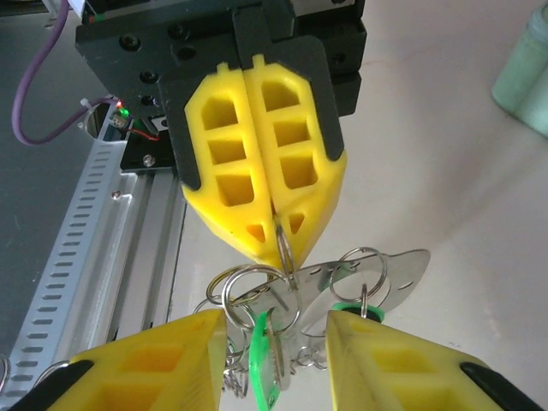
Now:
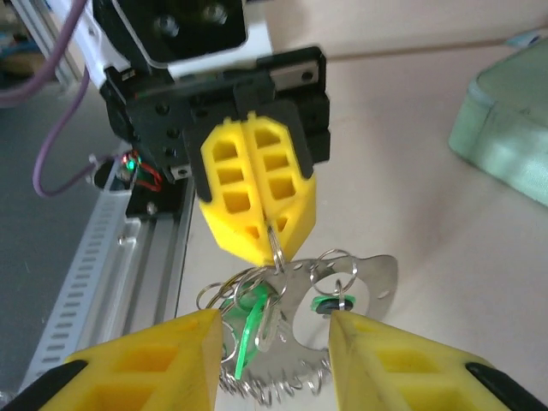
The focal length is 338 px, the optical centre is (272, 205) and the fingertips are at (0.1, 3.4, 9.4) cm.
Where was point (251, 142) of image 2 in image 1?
[257, 102]
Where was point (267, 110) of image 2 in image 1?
[281, 55]
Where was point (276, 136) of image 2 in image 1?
[292, 94]
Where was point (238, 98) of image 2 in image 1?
[239, 30]
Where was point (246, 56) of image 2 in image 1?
out of view
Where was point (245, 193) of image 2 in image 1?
[247, 177]
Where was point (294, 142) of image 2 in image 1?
[318, 105]
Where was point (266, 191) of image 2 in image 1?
[277, 175]
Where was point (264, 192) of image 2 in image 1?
[273, 176]
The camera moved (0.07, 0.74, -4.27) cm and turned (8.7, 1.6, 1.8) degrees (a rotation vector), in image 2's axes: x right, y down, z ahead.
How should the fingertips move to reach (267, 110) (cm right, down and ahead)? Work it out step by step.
In image 1: (281, 55)
Lens distortion: small
With the camera's turn undone = (281, 55) rotated by (-8.7, -1.6, -1.8) degrees = (268, 113)
Shift in y = 113 - 110 = 3 px, too small to triangulate
Estimated depth ≈ 15.1 cm
Right of the camera = (x - centre x) · depth / focal length = (267 - 272) · 15.1 / 338 = -0.2 cm
Down from the camera = (y - centre y) · depth / focal length = (110 - 205) · 15.1 / 338 = -4.2 cm
Offset = (right, down, depth) - fingertips = (-0.2, -4.2, 15.1) - (0.1, 3.4, 9.4) = (-0.3, -7.6, 5.7) cm
Between the fingers? no
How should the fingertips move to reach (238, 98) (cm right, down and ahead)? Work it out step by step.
In image 1: (239, 30)
Lens distortion: small
With the camera's turn undone = (239, 30) rotated by (-8.7, -1.6, -1.8) degrees = (227, 91)
Shift in x = 227 - 238 = -11 px
Pixels from centre = 227 - 272 = -45 px
Depth = (focal length · move right - pixels from centre · move ahead) / shift = (338 · 0.07 - (-45) · (-4.27)) / (-11) = (23.66 - 192.15) / (-11) = -168.49 / (-11) = 15.3 cm
Right of the camera = (x - centre x) · depth / focal length = (238 - 272) · 15.3 / 338 = -1.5 cm
Down from the camera = (y - centre y) · depth / focal length = (98 - 205) · 15.3 / 338 = -4.8 cm
Offset = (right, down, depth) - fingertips = (-1.5, -4.8, 15.3) - (0.1, 3.4, 9.4) = (-1.6, -8.2, 5.9) cm
Between the fingers? no
